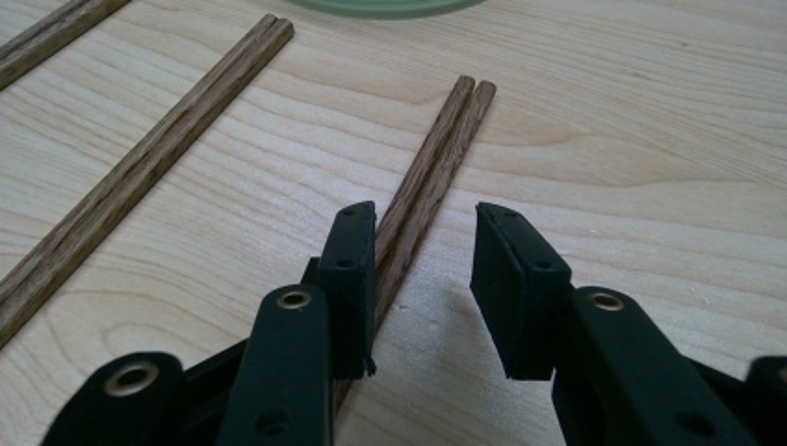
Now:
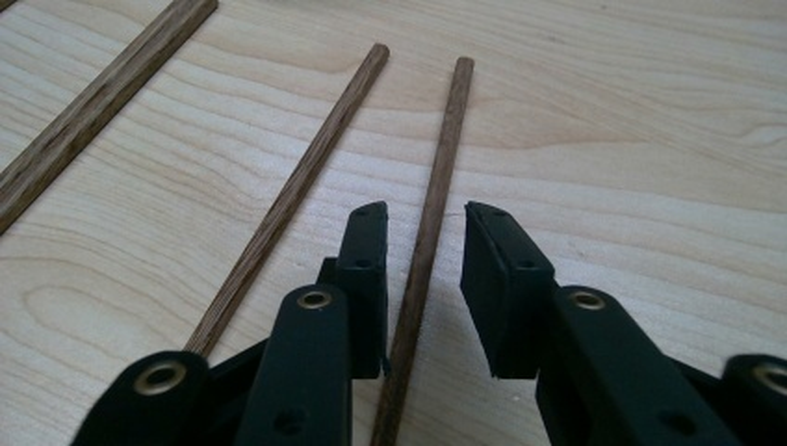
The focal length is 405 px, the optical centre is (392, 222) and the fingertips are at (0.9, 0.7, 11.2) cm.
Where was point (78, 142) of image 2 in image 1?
[159, 168]
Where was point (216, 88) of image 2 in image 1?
[296, 116]
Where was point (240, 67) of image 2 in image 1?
[320, 96]
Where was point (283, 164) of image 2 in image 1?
[374, 197]
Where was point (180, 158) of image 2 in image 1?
[264, 188]
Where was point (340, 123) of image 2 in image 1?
[434, 156]
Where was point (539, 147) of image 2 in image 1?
[641, 186]
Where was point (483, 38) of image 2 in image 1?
[566, 72]
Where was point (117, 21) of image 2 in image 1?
[193, 48]
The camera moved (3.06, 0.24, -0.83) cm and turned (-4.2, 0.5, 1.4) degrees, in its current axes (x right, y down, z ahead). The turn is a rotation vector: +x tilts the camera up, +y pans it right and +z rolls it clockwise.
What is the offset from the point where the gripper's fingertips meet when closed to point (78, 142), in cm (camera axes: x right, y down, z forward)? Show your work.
Match in image 1: (159, 168)
Lens distortion: small
Corrected for the turn = (159, 168) rotated by (4.2, -0.5, -1.4) degrees = (150, 143)
Shift in x = 150 - 78 = 72 px
Pixels from centre = 150 - 392 = -242 px
Depth = (focal length · move right - pixels from centre · move ahead) / shift = (405 · 3.06 - (-242) · (-0.83)) / 72 = (1239.3 - 200.86) / 72 = 1038.44 / 72 = 14.4 cm
Right of the camera = (x - centre x) · depth / focal length = (78 - 392) · 14.4 / 405 = -11.2 cm
Down from the camera = (y - centre y) · depth / focal length = (142 - 222) · 14.4 / 405 = -2.8 cm
From the fingertips = (right, down, depth) - fingertips = (-11.2, -2.8, 14.4) - (0.9, 0.7, 11.2) = (-12.1, -3.5, 3.2) cm
Between the fingers? no
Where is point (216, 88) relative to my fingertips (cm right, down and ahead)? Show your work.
Match in image 1: (296, 116)
Lens distortion: small
Corrected for the turn = (296, 116) rotated by (4.2, -0.5, -1.4) degrees = (287, 86)
Shift in x = 287 - 216 = 71 px
Pixels from centre = 287 - 392 = -105 px
Depth = (focal length · move right - pixels from centre · move ahead) / shift = (405 · 3.06 - (-105) · (-0.83)) / 71 = (1239.3 - 87.15) / 71 = 1152.15 / 71 = 16.2 cm
Right of the camera = (x - centre x) · depth / focal length = (216 - 392) · 16.2 / 405 = -7.0 cm
Down from the camera = (y - centre y) · depth / focal length = (88 - 222) · 16.2 / 405 = -5.4 cm
From the fingertips = (right, down, depth) - fingertips = (-7.0, -5.4, 16.2) - (0.9, 0.7, 11.2) = (-7.9, -6.1, 5.0) cm
Between the fingers? no
